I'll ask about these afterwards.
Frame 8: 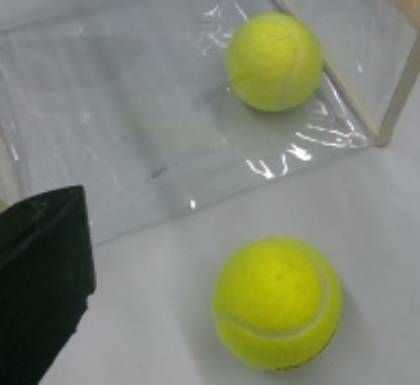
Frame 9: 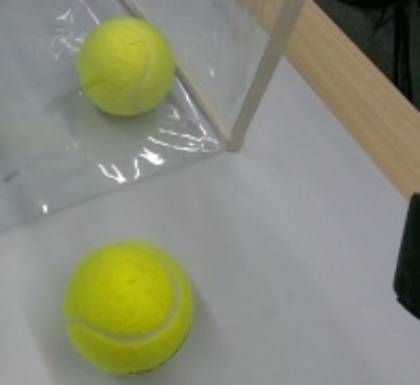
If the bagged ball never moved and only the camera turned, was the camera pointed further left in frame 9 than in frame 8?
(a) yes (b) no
(b) no
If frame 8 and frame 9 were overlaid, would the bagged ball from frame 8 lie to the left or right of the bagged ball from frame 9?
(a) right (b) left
(a) right
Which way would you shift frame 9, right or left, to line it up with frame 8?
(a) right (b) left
(a) right
